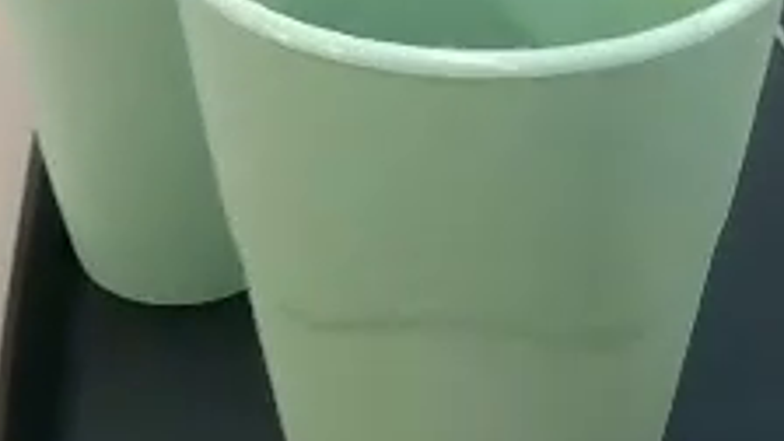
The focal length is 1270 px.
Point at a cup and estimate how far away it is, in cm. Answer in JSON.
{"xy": [481, 5], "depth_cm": 22.8}
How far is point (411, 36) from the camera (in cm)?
22.7
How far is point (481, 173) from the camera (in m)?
0.147
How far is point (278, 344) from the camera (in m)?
0.188
